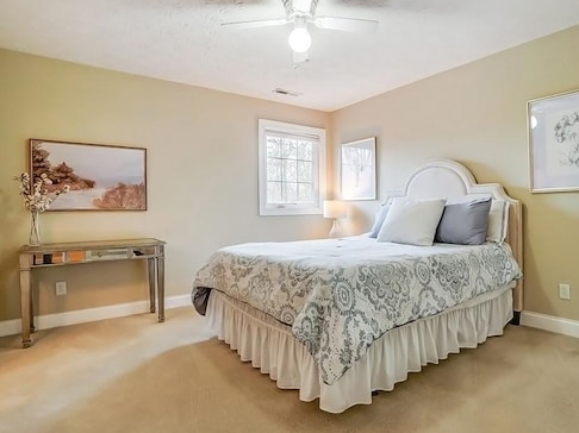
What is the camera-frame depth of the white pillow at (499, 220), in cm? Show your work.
Edge pixels: (500, 199), (496, 242)
Real size across the view ≈ 37.7 cm
Size in pixels = √((500 - 496)² + (242 - 199)²) = 43 px
Focal length ≈ 360 px
Depth = focal length × real size / size in pixels = 360 × 37.7 / 43 = 315.6 cm
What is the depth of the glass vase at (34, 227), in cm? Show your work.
Edge pixels: (34, 212), (34, 245)
Real size across the view ≈ 29.0 cm
Size in pixels = 245 - 212 = 33 px
Depth = focal length × real size / size in pixels = 360 × 29.0 / 33 = 316.4 cm
